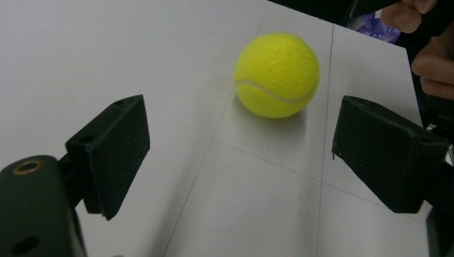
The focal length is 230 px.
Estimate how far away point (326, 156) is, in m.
0.198
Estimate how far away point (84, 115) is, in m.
0.172
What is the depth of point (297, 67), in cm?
15.8
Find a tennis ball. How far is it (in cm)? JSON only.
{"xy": [276, 66], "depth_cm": 15.8}
